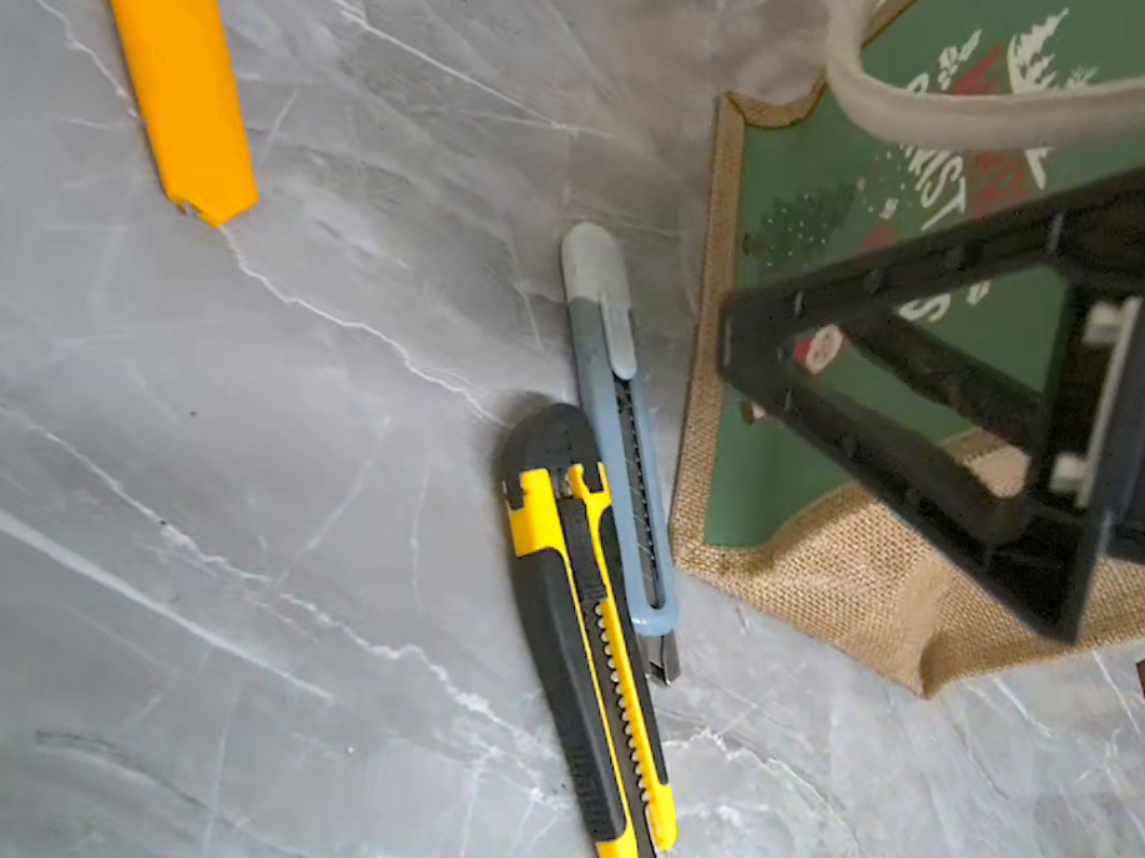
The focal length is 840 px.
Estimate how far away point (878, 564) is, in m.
0.33
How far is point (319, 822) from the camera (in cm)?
21.2
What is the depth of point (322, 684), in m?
0.22
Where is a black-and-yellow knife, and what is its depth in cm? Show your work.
Position in the image: (554, 480)
Edges: (543, 679), (641, 659)
Apparent size = sqrt((641 - 543)^2 + (679 - 659)^2) = 100 px
True size: about 3.3 cm
Depth = focal length * true size / apparent size = 840 * 3.3 / 100 = 27.7 cm
